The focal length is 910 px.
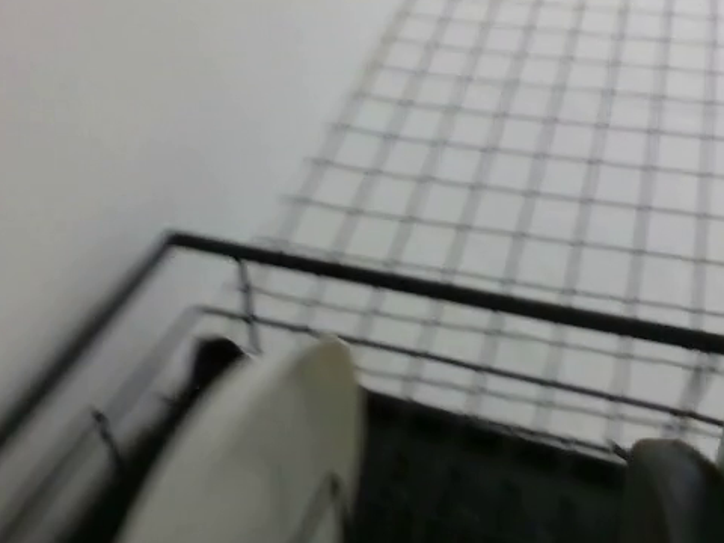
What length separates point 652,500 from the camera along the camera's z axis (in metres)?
0.10

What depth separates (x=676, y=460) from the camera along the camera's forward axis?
0.344ft

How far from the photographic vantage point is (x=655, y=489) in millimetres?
100

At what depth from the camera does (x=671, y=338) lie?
39.6 cm

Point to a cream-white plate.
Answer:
[248, 509]
